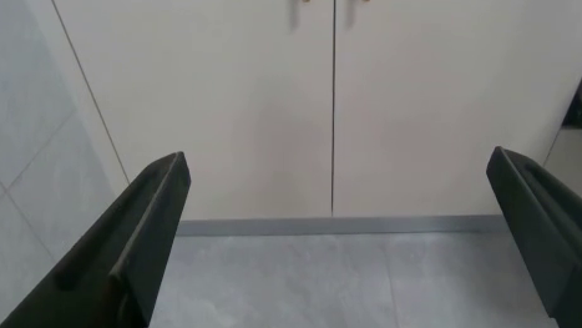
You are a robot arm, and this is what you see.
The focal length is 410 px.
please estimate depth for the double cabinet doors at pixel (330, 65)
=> Looks like 64.2 centimetres.
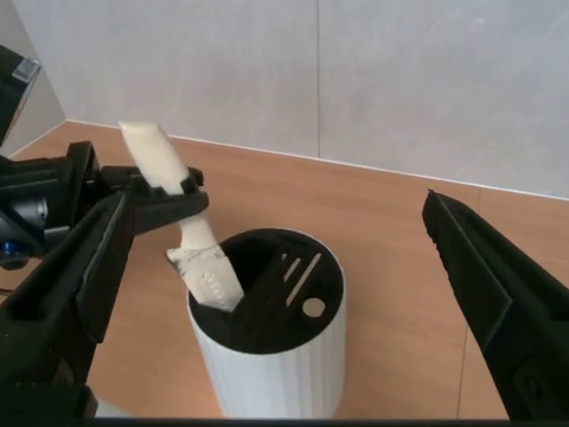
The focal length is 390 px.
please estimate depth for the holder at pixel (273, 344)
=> Looks like 33.0 centimetres.
